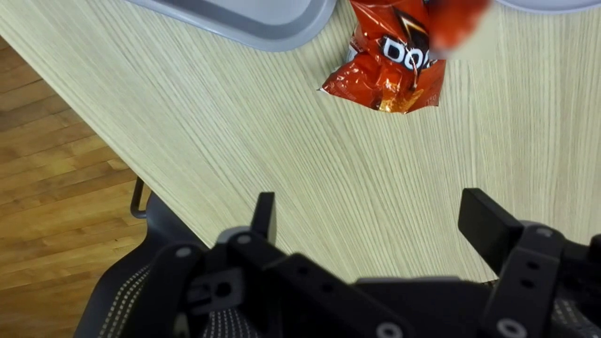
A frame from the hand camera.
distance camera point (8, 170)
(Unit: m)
1.366 meters
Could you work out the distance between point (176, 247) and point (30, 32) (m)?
0.346 meters
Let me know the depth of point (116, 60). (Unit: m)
0.345 meters
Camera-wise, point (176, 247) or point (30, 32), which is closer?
point (176, 247)
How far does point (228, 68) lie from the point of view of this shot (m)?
0.353 meters
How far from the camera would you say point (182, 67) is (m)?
0.351 meters
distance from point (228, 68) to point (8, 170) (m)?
1.500 meters
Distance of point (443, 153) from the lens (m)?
0.424 meters
